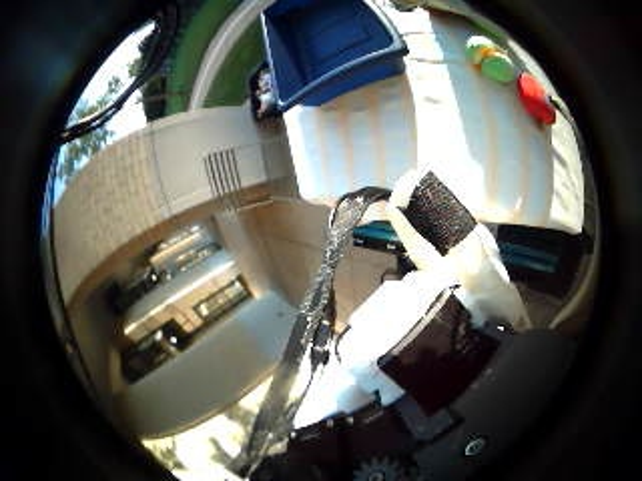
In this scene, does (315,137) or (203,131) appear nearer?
(315,137)

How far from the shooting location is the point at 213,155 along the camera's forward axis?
3.096 ft

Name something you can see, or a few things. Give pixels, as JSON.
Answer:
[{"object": "deep blue plastic container", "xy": [328, 45]}]

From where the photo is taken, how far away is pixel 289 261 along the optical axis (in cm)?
250.5

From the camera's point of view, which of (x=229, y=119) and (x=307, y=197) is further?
(x=229, y=119)

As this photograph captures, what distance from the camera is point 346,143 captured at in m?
0.276

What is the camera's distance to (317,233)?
5.585ft

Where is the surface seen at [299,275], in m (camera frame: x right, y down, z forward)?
(-0.322, 0.651, 2.498)

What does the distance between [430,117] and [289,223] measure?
6.347ft

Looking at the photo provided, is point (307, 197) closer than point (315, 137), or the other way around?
point (315, 137)

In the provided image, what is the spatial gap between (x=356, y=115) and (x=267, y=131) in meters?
1.480

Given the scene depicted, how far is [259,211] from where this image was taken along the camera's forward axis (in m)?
2.466

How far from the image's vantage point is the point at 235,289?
13.301 ft

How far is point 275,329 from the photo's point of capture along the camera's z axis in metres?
2.946

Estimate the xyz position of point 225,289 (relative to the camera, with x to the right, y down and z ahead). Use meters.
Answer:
(-2.702, 1.531, 3.842)

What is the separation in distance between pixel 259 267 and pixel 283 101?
3988mm

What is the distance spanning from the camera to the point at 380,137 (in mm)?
228

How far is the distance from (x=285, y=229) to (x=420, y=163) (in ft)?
6.725
